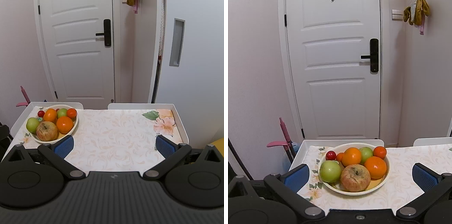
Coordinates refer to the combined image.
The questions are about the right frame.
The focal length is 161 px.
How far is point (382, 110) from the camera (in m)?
1.408
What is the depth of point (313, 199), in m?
0.358
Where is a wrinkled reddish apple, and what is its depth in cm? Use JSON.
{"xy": [355, 177], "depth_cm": 34.5}
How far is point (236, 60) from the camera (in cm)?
60.5
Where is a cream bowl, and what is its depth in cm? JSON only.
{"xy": [385, 174], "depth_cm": 41.2}
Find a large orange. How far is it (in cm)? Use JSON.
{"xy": [375, 167], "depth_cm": 39.5}
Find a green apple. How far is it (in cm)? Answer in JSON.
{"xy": [330, 171], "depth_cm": 36.0}
